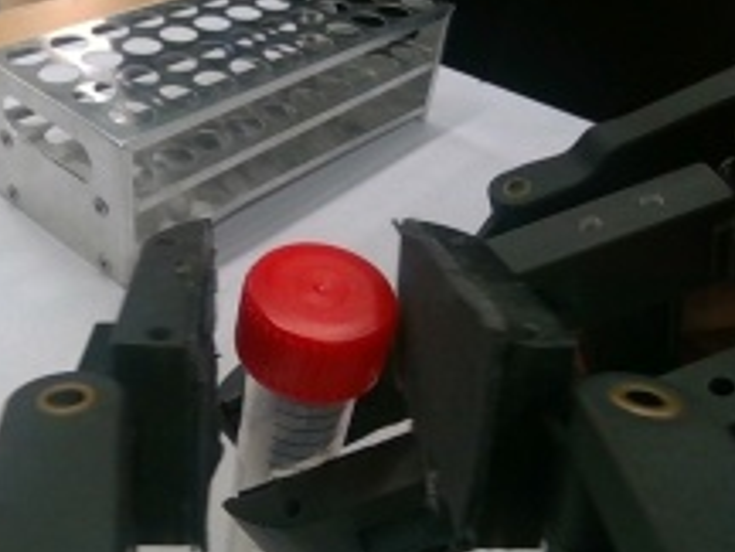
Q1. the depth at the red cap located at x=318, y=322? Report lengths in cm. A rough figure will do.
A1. 10 centimetres

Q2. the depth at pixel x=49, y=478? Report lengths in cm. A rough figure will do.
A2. 6 centimetres

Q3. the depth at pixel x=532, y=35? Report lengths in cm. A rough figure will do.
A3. 114 centimetres

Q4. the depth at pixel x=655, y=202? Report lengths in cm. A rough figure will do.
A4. 13 centimetres

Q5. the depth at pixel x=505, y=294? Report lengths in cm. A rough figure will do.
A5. 9 centimetres

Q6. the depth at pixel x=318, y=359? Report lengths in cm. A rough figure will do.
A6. 10 centimetres

